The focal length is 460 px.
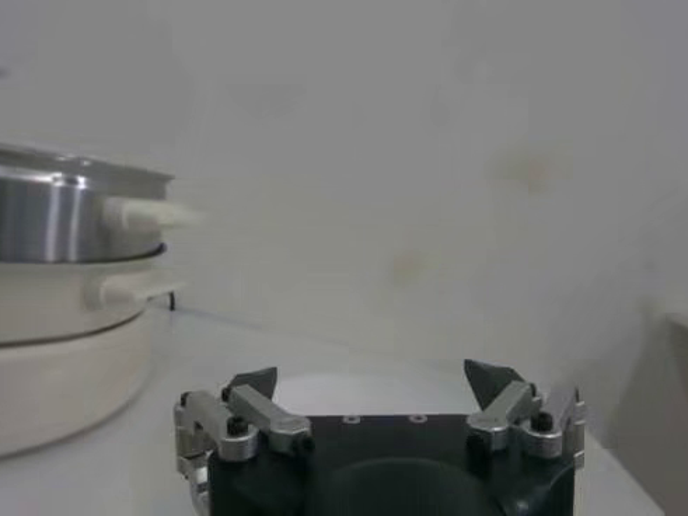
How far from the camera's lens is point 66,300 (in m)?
0.341

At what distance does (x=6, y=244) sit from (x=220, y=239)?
1.442 feet

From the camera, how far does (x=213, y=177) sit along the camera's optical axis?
0.745 m

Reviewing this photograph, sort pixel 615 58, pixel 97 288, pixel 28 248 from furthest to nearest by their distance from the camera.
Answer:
pixel 615 58
pixel 97 288
pixel 28 248

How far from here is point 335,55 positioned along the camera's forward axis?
2.302 feet

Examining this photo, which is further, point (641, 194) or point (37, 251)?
point (641, 194)

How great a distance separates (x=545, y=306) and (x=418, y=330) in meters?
0.201

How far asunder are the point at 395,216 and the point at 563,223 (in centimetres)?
25.5

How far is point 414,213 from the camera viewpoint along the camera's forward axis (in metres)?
0.712

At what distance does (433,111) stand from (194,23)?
1.316 feet

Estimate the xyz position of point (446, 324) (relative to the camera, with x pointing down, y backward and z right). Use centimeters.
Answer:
(10.5, -72.6, 16.2)

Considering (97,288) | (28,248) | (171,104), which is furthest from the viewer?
(171,104)

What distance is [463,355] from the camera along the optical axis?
0.728 m

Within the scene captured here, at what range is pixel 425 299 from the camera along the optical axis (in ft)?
2.378

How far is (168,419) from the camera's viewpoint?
0.433 m

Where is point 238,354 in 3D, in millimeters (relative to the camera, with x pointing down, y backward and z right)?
(130, -624, -142)

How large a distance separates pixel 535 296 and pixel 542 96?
0.983ft

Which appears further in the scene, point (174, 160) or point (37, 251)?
point (174, 160)

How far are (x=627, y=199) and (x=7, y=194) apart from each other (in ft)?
2.451

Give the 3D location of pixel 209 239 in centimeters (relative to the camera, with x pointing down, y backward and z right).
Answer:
(-3.0, -74.6, -21.6)

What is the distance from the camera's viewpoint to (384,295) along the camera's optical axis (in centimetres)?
72.9

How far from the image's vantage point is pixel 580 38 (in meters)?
0.662

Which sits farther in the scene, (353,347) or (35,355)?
(353,347)
